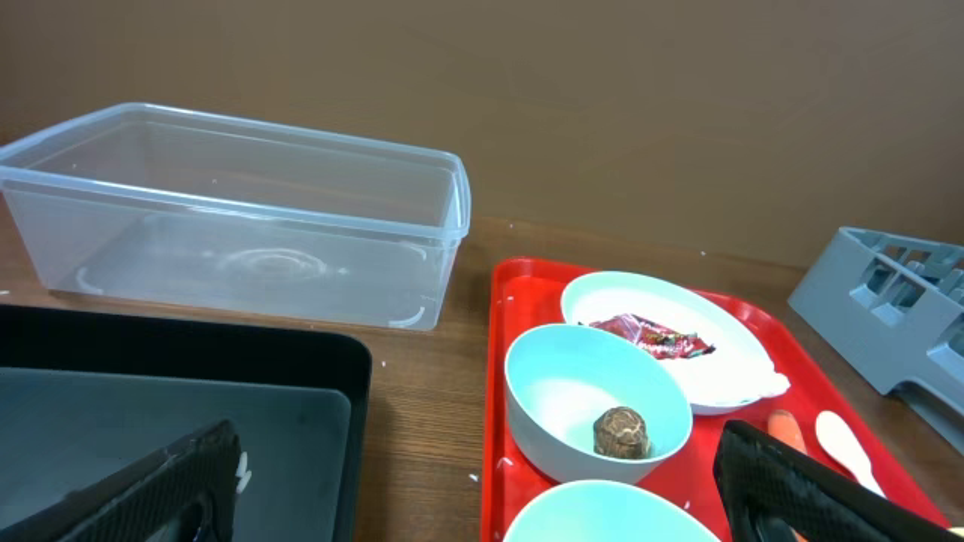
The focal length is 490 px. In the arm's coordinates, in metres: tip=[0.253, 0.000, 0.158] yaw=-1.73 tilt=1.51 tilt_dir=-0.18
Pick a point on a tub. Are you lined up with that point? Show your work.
Tub: at (241, 226)
Going straight down, the gripper lands: below the picture
Error right in the picture ≈ -0.146 m
Error up in the picture ≈ 0.232 m
Picture right, in the arm's axes = (cos(yaw), sin(yaw)) = (cos(-1.73), sin(-1.73)) = (-0.159, -0.987)
Picture up, in the arm's axes = (-sin(yaw), cos(yaw)) = (0.987, -0.159)
Move = error right × picture right + error up × picture up = -0.146 × (-0.159, -0.987) + 0.232 × (0.987, -0.159) = (0.252, 0.107) m
New position = tip + move = (0.253, 0.000) + (0.252, 0.107) = (0.505, 0.107) m
Length of the move = √(0.252² + 0.107²) = 0.274 m
Lined up (within 0.02 m)? 0.274 ≥ 0.02, so no
